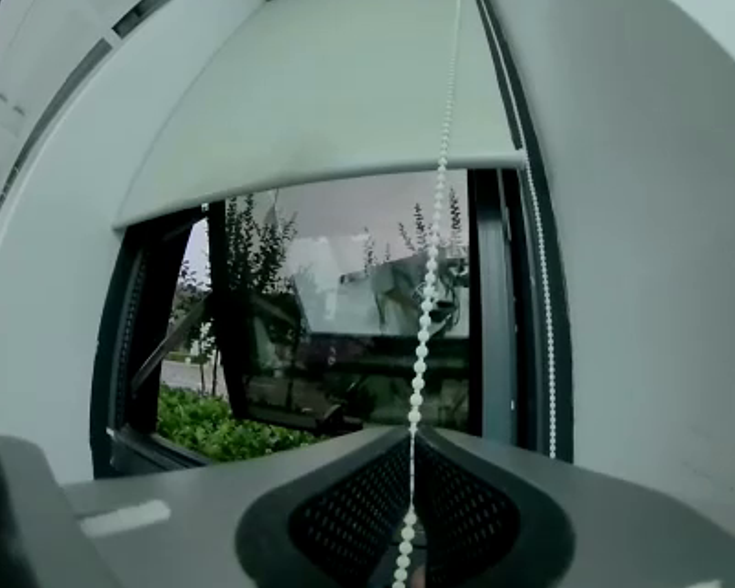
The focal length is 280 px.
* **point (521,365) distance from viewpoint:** 251 mm
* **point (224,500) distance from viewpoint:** 54 mm
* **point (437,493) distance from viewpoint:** 85 mm
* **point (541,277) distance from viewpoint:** 228 mm
